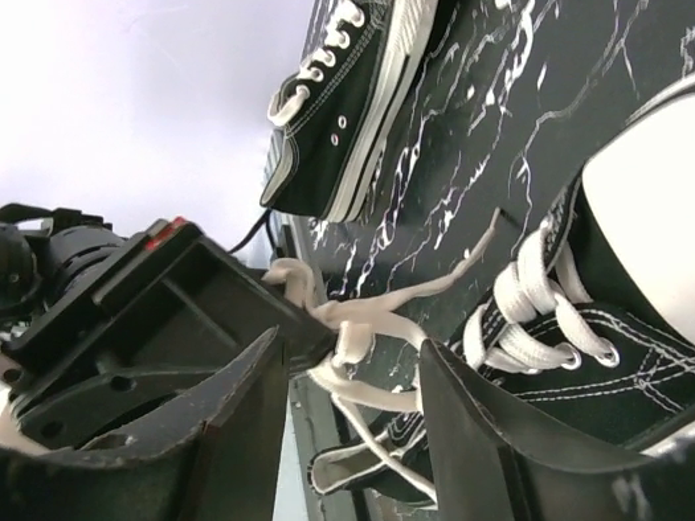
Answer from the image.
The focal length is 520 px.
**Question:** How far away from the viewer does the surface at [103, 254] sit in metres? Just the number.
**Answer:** 0.251

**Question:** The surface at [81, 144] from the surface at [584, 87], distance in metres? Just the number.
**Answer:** 0.734

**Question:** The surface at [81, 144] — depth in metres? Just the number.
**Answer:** 0.756

